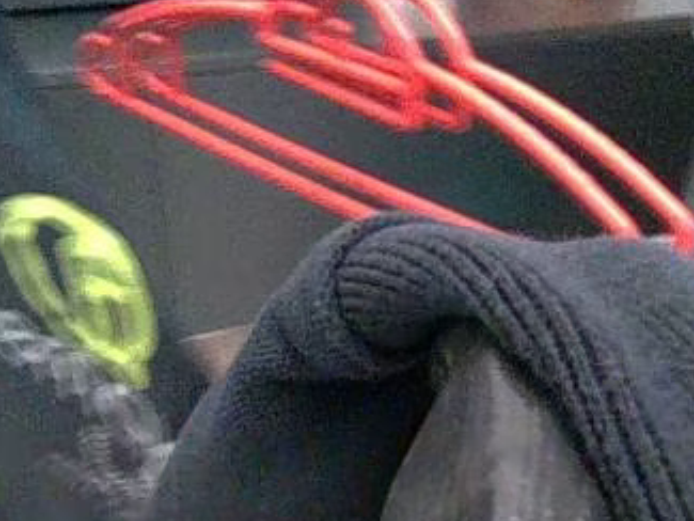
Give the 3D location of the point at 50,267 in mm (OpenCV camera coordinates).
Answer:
(-111, 4, 338)

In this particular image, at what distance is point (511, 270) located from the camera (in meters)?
0.07

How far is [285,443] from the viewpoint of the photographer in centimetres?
9.4

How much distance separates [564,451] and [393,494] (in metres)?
0.03

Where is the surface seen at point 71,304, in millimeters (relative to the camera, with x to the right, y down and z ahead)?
(-105, 18, 341)

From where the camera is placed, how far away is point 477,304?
0.07 metres

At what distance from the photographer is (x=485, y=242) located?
7.7cm

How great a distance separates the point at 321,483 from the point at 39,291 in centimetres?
27.6

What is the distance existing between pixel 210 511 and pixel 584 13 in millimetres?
1003

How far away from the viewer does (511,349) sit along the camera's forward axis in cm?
6.7

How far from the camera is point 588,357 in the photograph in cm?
6.0

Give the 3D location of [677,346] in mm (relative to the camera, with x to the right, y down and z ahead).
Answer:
(24, 6, 61)

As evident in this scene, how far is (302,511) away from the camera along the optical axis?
0.312 feet

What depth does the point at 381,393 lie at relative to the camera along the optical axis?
0.296 feet

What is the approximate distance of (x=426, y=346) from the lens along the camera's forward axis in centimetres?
8.4
